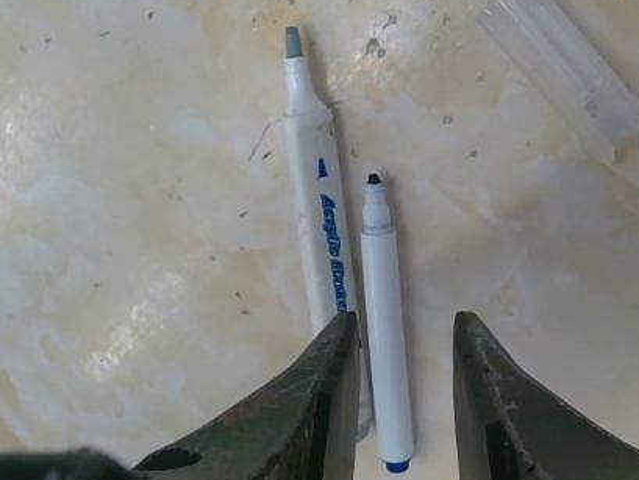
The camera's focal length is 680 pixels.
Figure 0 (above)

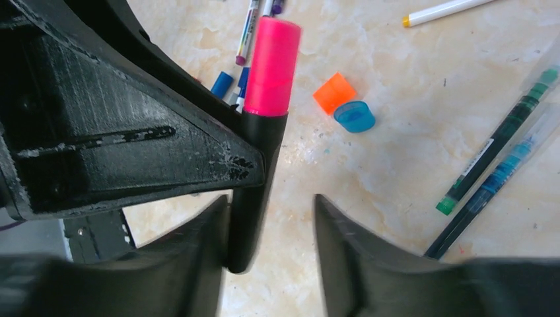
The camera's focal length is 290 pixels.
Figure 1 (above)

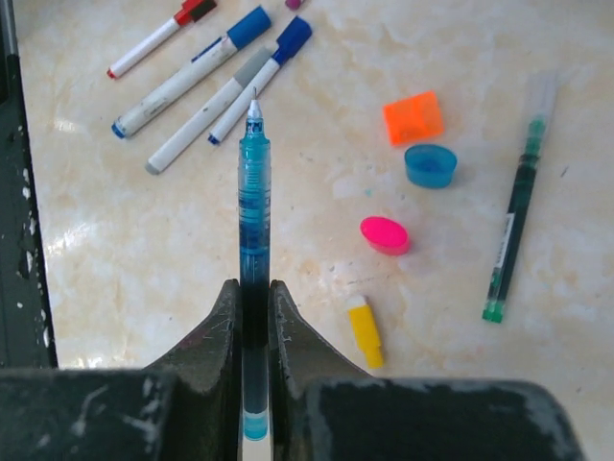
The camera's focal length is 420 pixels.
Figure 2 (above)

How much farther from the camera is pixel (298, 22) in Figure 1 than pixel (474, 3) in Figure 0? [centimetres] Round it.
15 centimetres
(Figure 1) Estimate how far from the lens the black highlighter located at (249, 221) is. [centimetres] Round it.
11 centimetres
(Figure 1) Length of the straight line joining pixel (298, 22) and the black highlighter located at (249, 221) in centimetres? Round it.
25 centimetres
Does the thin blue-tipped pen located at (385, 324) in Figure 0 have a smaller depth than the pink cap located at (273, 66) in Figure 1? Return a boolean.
False
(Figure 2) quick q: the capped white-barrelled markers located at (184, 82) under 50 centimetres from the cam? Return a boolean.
True
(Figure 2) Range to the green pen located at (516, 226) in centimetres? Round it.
23 centimetres
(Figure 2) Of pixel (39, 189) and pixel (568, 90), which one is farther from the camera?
Pixel (39, 189)
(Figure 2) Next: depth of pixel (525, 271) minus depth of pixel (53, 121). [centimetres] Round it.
-11 centimetres
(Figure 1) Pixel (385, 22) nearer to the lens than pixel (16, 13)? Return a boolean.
False
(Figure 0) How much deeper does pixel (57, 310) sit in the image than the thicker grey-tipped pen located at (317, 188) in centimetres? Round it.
6 centimetres
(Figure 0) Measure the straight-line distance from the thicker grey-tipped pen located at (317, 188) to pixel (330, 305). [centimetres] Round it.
3 centimetres
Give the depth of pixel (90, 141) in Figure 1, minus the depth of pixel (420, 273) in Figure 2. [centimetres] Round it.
-15 centimetres
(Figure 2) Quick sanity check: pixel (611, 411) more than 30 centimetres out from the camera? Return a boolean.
False
